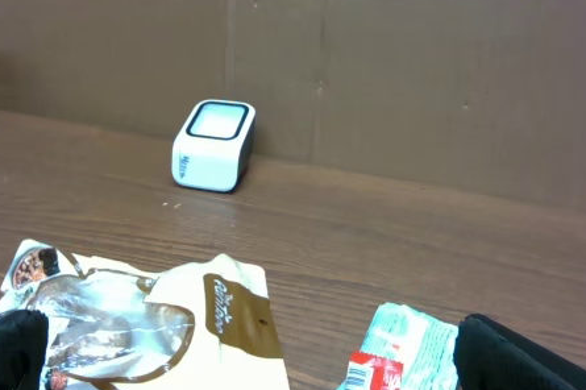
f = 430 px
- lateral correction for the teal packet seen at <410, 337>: right
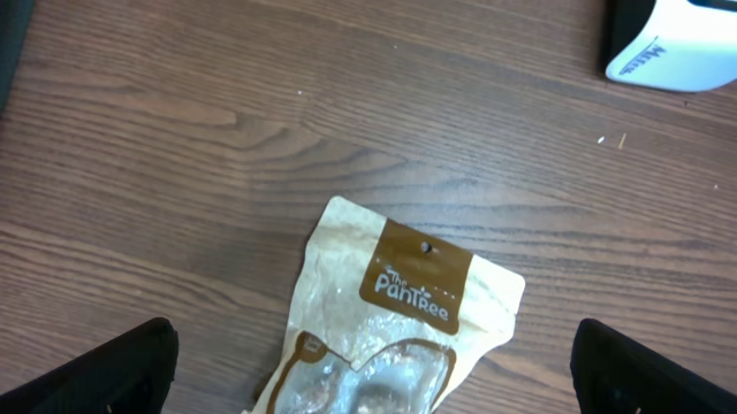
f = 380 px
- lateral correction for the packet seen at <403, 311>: right
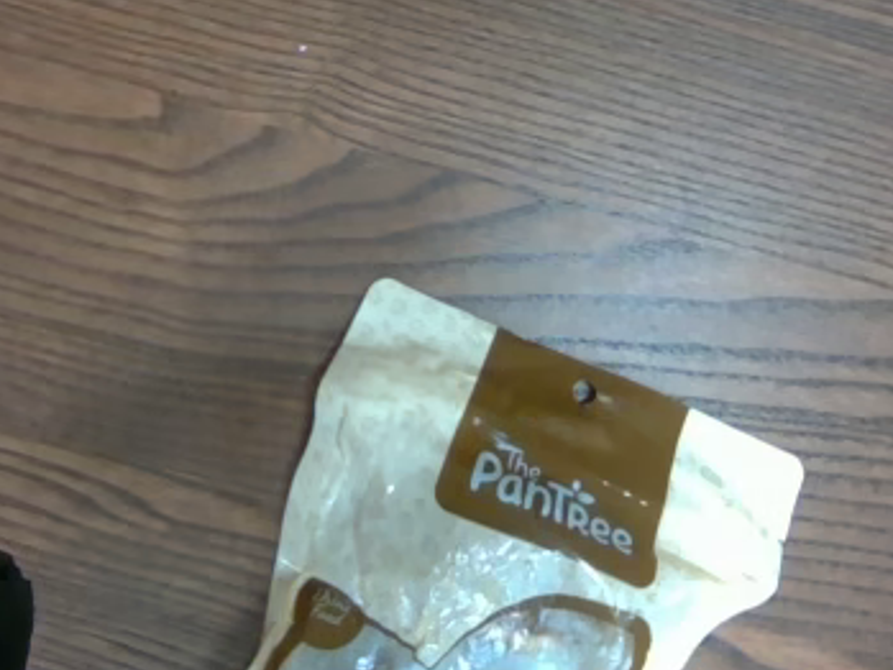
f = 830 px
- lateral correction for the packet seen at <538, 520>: right
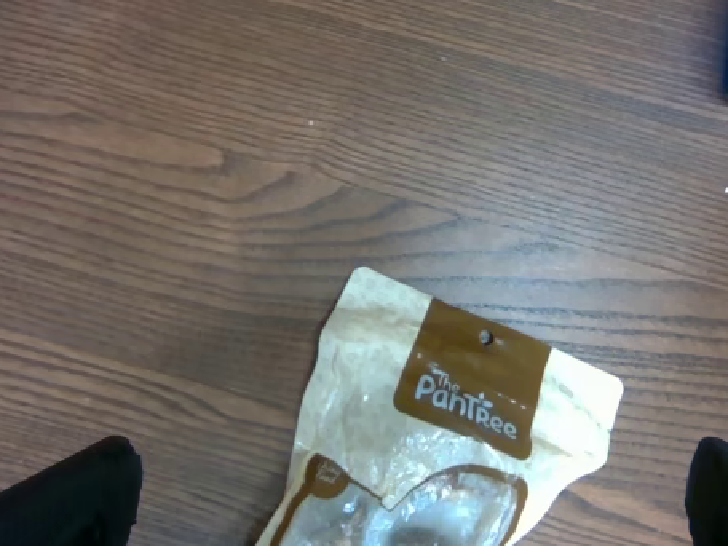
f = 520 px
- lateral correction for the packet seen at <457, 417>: right
